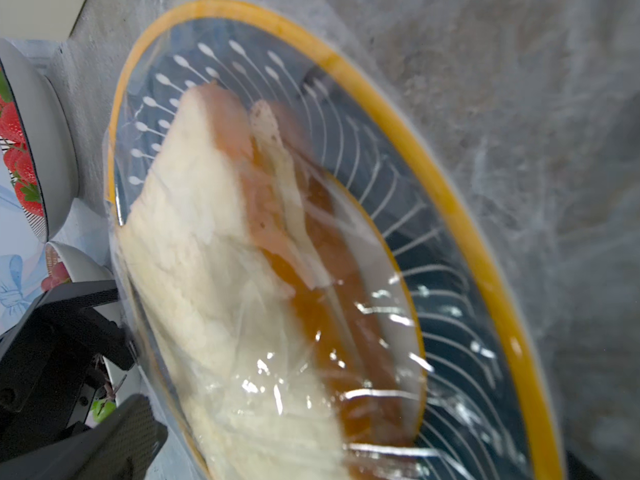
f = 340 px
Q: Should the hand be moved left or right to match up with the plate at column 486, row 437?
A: Right.
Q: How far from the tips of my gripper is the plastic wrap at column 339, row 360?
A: 17 mm.
